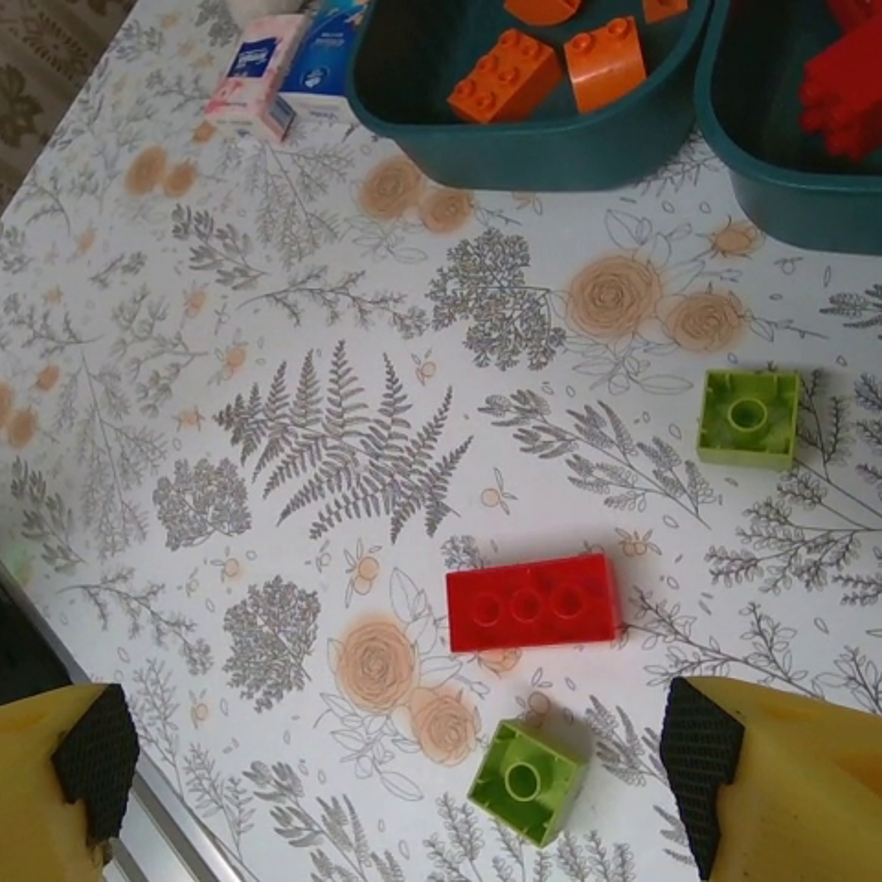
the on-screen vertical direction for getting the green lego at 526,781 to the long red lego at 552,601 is up
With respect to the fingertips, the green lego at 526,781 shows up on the right side of the frame.
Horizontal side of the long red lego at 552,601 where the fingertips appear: left
